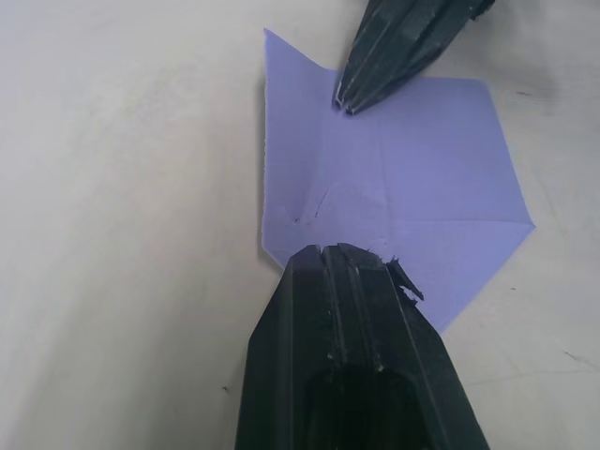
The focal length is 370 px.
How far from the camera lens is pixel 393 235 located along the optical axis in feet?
0.35

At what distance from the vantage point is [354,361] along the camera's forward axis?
5.7cm

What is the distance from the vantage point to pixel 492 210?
0.12 meters

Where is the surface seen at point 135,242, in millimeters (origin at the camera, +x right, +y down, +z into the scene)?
(-50, 5, 111)

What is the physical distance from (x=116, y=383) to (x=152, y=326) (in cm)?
1.6

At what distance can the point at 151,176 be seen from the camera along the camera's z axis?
0.12 m

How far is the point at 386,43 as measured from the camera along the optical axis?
122 mm

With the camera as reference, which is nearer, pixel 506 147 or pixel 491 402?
pixel 491 402

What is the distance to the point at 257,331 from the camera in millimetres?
68

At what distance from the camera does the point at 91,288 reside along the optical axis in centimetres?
10.4

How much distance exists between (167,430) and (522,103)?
6.59 inches

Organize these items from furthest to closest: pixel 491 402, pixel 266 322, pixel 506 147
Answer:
pixel 506 147, pixel 491 402, pixel 266 322

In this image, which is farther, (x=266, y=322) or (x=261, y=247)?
(x=261, y=247)

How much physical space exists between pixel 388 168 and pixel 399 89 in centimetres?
3.7

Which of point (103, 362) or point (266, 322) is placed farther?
point (103, 362)

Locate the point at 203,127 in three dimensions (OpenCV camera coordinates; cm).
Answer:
(-3.4, -3.4, 13.1)

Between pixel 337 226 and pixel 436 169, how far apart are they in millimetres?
45

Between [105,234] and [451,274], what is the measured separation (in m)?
0.10

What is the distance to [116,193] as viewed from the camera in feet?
0.39

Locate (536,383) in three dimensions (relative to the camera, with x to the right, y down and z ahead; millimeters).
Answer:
(64, 43, 99)

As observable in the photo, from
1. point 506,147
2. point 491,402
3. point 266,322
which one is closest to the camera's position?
point 266,322

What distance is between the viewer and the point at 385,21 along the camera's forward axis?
0.12 metres

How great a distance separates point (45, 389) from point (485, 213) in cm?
13.6
